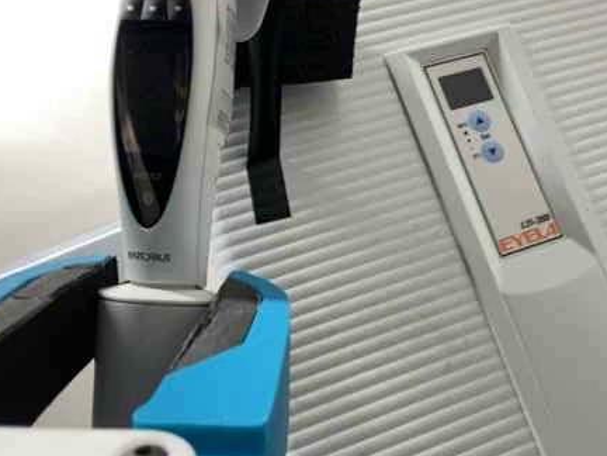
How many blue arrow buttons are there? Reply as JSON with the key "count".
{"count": 2}
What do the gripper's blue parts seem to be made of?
They seem to be made of hard plastic.
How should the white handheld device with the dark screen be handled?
Grip it firmly but gently around its body, keeping pressure off the screen and buttons.
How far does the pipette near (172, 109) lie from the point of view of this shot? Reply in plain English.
About 4.9 inches from the camera.
